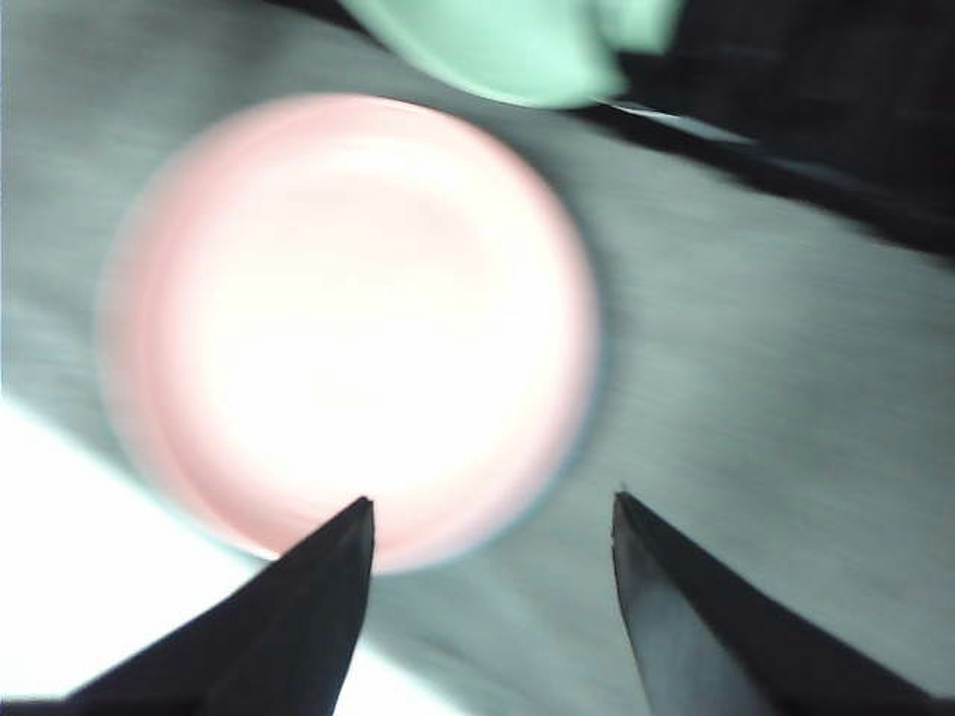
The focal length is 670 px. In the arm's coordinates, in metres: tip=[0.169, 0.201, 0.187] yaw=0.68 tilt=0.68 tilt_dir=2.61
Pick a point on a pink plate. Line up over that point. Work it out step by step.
Pink plate: pixel (349, 299)
Where the gripper would land: (598, 526)
Gap right in the picture ≈ -0.110 m
Gap up in the picture ≈ 0.101 m
Picture right, in the arm's axes = (cos(yaw), sin(yaw)) = (cos(0.68), sin(0.68)) = (0.778, 0.629)
Picture up, in the arm's axes = (-sin(yaw), cos(yaw)) = (-0.629, 0.778)
Move = gap right × picture right + gap up × picture up = -0.110 × (0.778, 0.629) + 0.101 × (-0.629, 0.778) = (-0.149, 0.009) m
New position = tip + move = (0.169, 0.201) + (-0.149, 0.009) = (0.020, 0.210) m
Length of the move = √((-0.149)² + 0.009²) = 0.149 m
Lined up before moving (within 0.02 m)? 0.149 ≥ 0.02, so no
